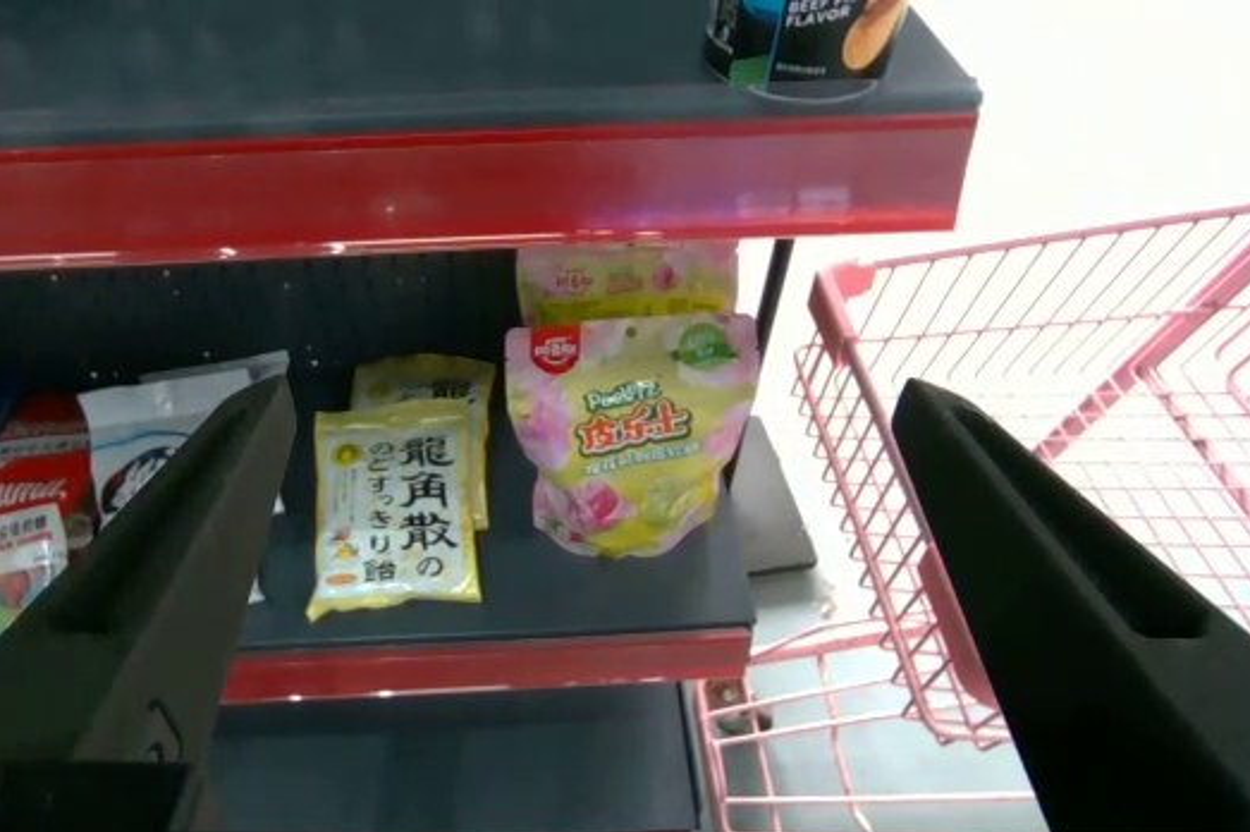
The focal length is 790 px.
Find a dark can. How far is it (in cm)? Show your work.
Position in the image: (780, 39)
Opposite edges: (706, 43), (892, 43)
Span in pixels = 892 - 706 = 186 px
Physical span ≈ 6.0 cm
Depth = focal length * physical span / span in pixels = 790 * 6.0 / 186 = 25.5 cm
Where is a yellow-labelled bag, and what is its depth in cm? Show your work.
Position in the image: (393, 450)
Opposite edges: (316, 512), (467, 505)
Span in pixels = sqrt((467 - 316)^2 + (512 - 505)^2) = 151 px
Physical span ≈ 12.2 cm
Depth = focal length * physical span / span in pixels = 790 * 12.2 / 151 = 63.8 cm
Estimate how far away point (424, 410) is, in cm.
67.8
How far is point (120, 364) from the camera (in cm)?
74.9
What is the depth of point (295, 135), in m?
0.26
